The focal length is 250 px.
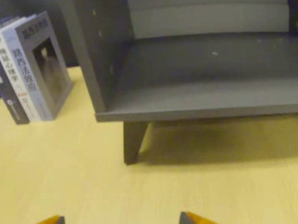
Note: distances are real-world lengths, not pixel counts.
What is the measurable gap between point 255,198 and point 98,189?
0.777 ft

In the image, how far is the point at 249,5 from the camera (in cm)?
46.5

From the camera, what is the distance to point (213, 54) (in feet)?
1.408

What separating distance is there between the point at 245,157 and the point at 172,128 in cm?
15.1

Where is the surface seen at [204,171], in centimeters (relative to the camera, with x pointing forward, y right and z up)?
(37.2, 8.5, -10.3)

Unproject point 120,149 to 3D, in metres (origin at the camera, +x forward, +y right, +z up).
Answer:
(0.444, -0.050, -0.077)

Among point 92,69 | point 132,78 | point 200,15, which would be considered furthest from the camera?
point 200,15

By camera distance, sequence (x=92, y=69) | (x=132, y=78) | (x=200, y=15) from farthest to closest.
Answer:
(x=200, y=15) > (x=132, y=78) > (x=92, y=69)

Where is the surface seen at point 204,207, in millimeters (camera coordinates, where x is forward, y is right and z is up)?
(316, 77, -146)

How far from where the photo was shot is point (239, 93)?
0.319 m

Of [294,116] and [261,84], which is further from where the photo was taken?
[294,116]

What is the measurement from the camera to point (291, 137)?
0.400 metres

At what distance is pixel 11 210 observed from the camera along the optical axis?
347 millimetres

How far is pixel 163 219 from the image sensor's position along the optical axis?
311mm

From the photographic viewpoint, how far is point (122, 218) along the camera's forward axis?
0.320 m

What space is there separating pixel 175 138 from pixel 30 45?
0.363 meters

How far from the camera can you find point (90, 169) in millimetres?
413

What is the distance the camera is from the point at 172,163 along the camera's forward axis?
396mm

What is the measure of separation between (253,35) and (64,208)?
522 mm

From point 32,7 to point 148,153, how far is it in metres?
0.597

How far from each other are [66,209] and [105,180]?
84mm

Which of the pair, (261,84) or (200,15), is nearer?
(261,84)

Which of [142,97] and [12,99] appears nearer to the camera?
[142,97]
